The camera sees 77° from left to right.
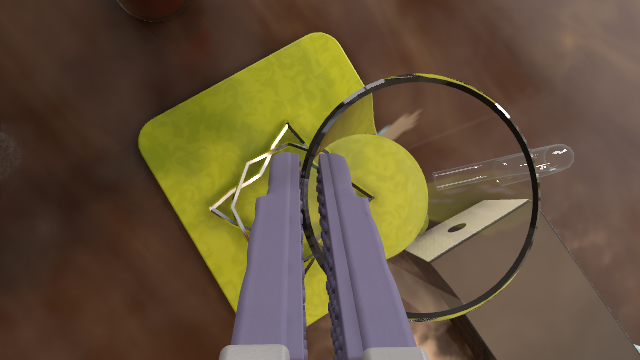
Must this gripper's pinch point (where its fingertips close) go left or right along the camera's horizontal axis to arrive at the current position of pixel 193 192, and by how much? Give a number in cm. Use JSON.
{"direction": "left", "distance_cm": 9.2}

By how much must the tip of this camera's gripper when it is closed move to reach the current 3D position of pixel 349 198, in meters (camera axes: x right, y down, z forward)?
(0.014, 0.010, -0.039)

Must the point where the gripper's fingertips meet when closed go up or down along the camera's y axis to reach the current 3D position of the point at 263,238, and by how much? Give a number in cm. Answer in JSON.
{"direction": "down", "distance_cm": 1.9}

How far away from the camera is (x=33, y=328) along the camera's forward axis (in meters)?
0.300

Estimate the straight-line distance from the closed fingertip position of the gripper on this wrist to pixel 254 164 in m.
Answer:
0.155

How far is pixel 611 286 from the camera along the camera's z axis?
346mm

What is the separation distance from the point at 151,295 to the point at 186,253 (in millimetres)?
41

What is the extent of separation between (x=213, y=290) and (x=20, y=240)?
5.82 inches

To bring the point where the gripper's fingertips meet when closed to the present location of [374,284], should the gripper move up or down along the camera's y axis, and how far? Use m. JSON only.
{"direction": "down", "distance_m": 0.028}

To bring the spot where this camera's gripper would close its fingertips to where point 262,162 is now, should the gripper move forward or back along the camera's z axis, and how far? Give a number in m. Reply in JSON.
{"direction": "forward", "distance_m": 0.149}

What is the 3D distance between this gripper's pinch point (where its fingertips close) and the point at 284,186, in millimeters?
34

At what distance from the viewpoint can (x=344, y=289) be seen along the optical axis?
0.303 ft

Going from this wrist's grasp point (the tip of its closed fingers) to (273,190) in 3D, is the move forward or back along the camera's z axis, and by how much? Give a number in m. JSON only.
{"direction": "back", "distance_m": 0.035}

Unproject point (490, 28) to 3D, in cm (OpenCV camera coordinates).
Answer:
(14.8, -13.2, 35.0)

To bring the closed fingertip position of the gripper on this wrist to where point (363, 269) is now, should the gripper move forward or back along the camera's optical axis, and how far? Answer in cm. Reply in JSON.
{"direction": "back", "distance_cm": 7.0}

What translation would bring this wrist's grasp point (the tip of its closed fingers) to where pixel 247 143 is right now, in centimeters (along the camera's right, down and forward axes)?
(-5.2, -2.5, 14.8)

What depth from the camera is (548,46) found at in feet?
1.163

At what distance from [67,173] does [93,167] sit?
0.064ft

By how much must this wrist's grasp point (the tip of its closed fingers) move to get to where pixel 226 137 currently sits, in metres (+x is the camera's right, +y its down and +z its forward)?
(-0.068, -0.030, 0.147)

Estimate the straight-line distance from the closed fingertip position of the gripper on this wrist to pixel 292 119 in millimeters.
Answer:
160
